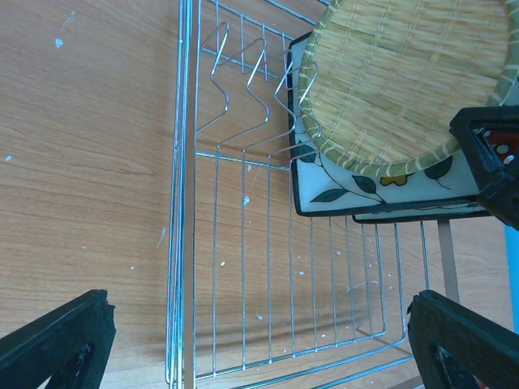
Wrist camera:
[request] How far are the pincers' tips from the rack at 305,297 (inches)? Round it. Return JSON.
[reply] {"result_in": 11}
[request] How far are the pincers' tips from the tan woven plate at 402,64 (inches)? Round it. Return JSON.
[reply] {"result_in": 11}
